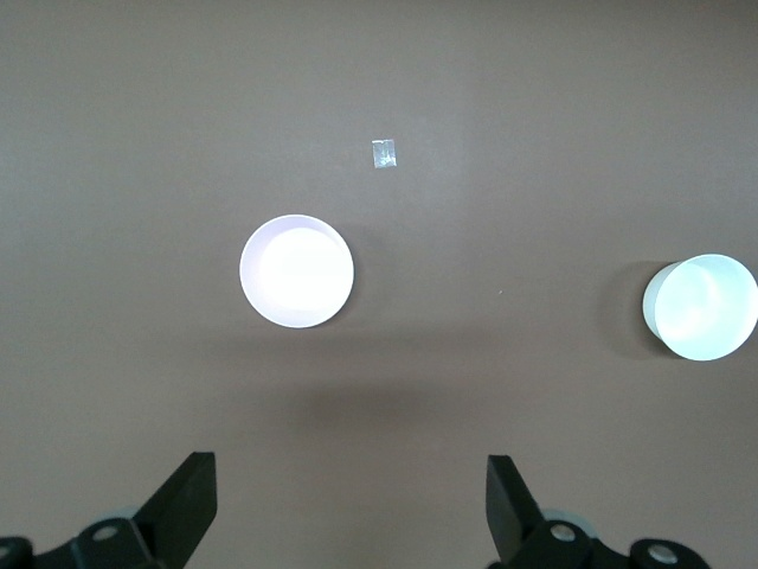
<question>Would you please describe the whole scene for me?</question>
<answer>The view looks down on a plain grey-brown surface holding a white round container, a pale aqua cup-like container near the right edge, and a small shiny silvery patch. Two black gripper fingers reach in from the bottom of the picture.</answer>
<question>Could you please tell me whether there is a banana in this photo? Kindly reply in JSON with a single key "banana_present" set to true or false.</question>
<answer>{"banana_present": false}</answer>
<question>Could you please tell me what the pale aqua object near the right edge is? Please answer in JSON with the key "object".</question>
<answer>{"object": "a cup-like round container"}</answer>
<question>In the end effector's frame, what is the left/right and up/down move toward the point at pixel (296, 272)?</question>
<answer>8.9 centimeters left, then 5.0 centimeters up</answer>
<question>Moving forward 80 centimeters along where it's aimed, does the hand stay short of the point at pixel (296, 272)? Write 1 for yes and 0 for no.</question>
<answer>0</answer>
